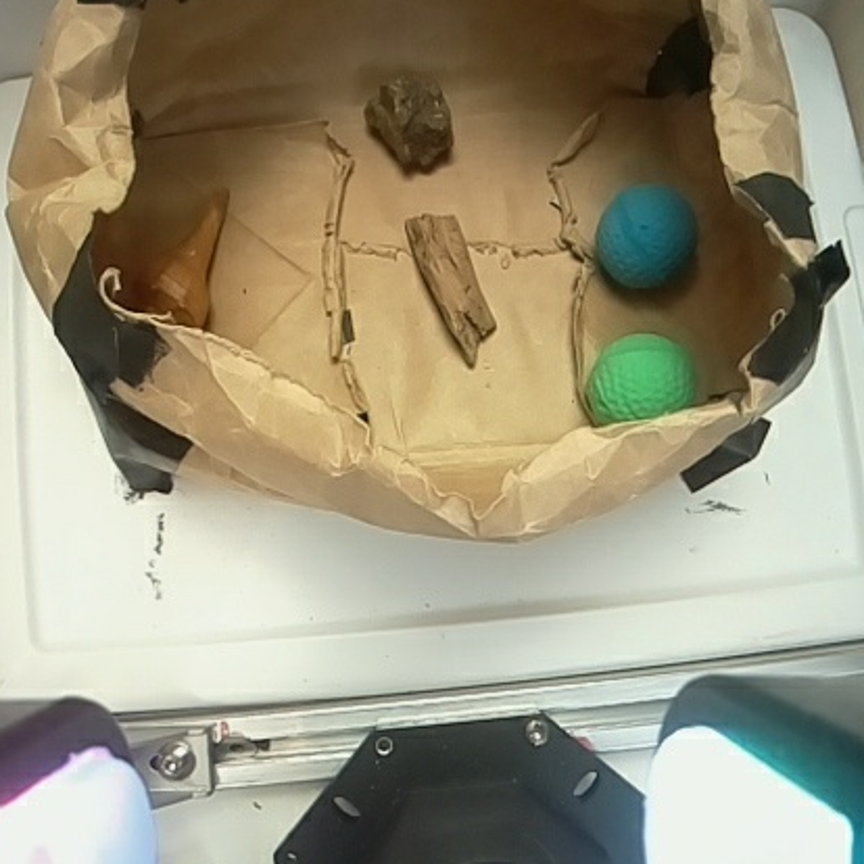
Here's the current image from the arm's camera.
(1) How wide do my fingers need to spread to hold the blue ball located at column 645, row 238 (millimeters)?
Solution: 39 mm
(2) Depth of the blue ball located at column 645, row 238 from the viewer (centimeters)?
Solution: 27.1 cm
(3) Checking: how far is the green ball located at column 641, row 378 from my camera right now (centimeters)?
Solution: 25.3 cm
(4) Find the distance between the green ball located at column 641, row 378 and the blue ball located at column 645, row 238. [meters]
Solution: 0.063 m
